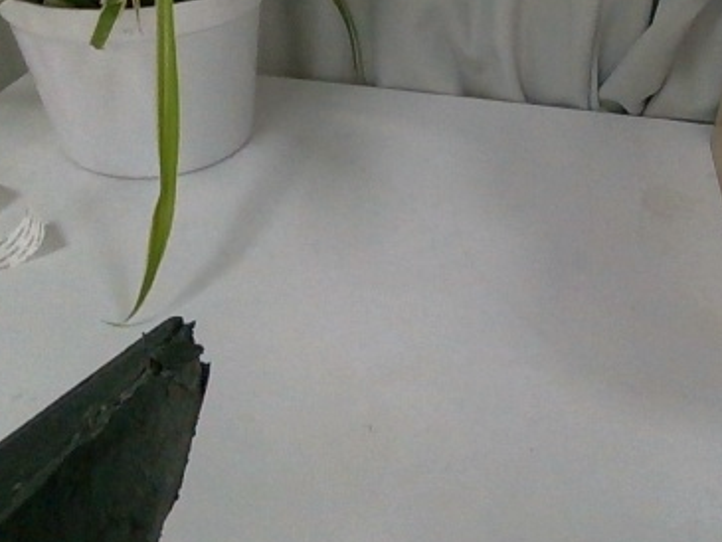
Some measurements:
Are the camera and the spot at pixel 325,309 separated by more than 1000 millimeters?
No.
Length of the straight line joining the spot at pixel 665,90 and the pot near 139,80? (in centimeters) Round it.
40 centimeters.
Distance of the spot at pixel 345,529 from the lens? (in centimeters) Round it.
35 centimeters.
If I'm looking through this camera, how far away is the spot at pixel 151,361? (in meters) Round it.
0.09 meters.
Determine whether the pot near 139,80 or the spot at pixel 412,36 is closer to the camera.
The pot near 139,80.
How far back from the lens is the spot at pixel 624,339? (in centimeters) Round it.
43 centimeters.
